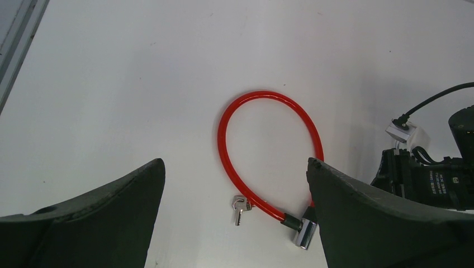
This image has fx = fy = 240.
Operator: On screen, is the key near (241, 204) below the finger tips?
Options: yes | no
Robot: yes
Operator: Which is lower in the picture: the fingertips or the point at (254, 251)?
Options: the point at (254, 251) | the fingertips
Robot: the point at (254, 251)
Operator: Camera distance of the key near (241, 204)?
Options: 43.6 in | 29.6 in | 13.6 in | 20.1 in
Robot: 13.6 in
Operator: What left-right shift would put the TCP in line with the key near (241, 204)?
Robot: right by 0.2 in
